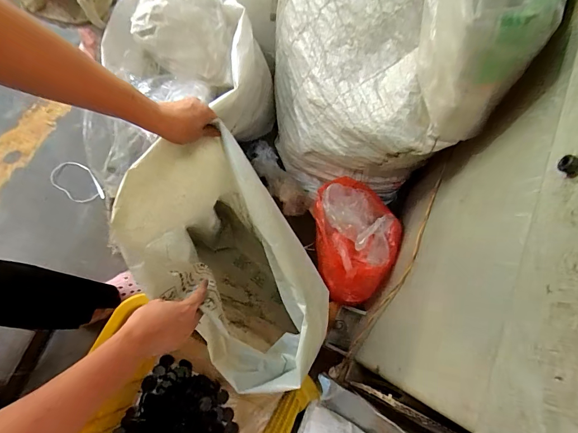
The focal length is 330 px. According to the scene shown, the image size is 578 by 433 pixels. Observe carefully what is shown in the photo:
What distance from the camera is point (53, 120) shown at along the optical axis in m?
1.036

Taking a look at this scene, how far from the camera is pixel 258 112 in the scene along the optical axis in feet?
3.057

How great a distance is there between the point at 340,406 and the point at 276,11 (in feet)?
2.910

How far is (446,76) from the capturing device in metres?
0.476

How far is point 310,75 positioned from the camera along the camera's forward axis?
2.267ft

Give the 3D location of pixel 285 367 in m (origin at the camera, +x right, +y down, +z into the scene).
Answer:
(-0.005, 0.228, 0.503)

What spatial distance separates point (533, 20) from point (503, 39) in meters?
0.032

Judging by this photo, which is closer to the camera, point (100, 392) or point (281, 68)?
point (100, 392)

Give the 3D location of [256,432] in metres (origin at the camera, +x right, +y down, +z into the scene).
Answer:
(-0.080, 0.530, 0.819)

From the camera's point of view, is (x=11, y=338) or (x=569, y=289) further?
(x=11, y=338)

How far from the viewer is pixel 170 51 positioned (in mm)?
725

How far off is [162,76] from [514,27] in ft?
2.108

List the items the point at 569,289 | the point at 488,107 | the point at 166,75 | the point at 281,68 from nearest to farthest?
the point at 569,289 → the point at 488,107 → the point at 166,75 → the point at 281,68

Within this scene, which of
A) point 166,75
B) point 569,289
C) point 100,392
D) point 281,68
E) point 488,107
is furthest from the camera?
point 281,68

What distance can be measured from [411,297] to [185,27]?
0.745 meters

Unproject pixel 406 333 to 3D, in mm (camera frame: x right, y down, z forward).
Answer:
(244, 243, 692)

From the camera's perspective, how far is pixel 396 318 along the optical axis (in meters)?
0.706

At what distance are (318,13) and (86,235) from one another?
841mm

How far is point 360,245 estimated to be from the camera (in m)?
0.752

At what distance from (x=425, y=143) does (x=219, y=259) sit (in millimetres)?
597

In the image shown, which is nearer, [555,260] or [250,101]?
[555,260]

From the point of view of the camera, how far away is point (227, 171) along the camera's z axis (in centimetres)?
62.5

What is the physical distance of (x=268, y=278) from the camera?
89.7 centimetres
